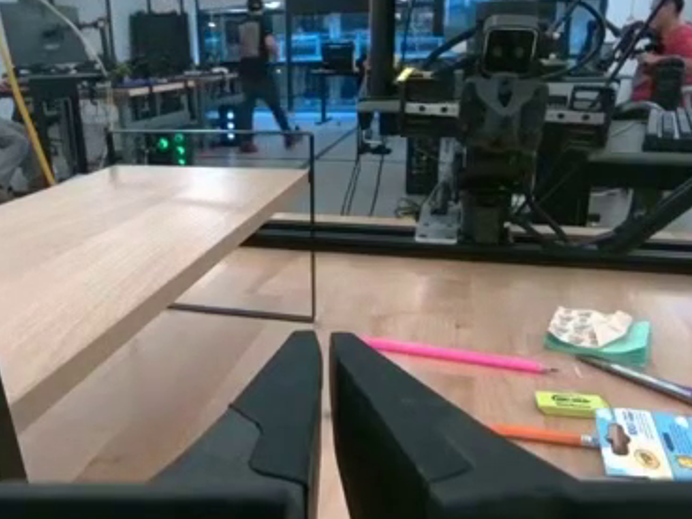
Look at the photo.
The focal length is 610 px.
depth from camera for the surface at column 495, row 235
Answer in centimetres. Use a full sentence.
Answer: From where the picture was taken, the surface at column 495, row 235 is about 75.6 cm away.
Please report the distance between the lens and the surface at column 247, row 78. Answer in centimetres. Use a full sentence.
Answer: Measured from the camera, the surface at column 247, row 78 is 422.7 cm away.
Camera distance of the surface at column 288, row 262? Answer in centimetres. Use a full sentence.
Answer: From where the picture was taken, the surface at column 288, row 262 is about 74.3 cm away.
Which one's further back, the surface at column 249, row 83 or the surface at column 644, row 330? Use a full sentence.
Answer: Comparing how far the surface at column 249, row 83 and the surface at column 644, row 330 are from the camera, the farther is the surface at column 249, row 83.
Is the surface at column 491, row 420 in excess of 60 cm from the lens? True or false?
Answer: false
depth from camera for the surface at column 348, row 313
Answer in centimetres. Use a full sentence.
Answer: As far as I can tell, the surface at column 348, row 313 is 60.1 cm from the camera.
